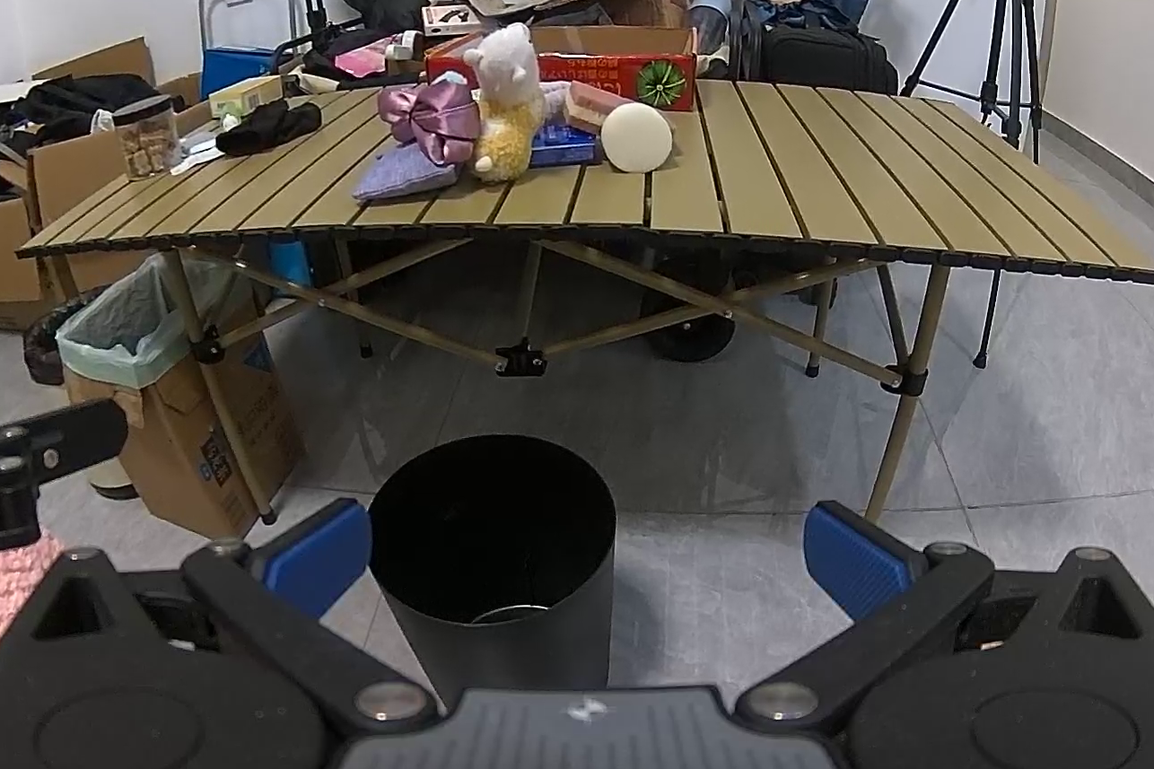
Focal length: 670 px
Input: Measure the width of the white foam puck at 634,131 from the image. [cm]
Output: Approx. 6.3 centimeters
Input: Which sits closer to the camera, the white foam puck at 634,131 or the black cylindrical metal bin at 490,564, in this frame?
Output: The white foam puck
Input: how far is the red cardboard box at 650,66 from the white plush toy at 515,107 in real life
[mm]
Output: Approx. 259 millimeters
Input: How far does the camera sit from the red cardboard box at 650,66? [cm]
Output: Approx. 72.6 centimeters
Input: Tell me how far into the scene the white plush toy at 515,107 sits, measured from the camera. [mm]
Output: Approx. 540 millimeters
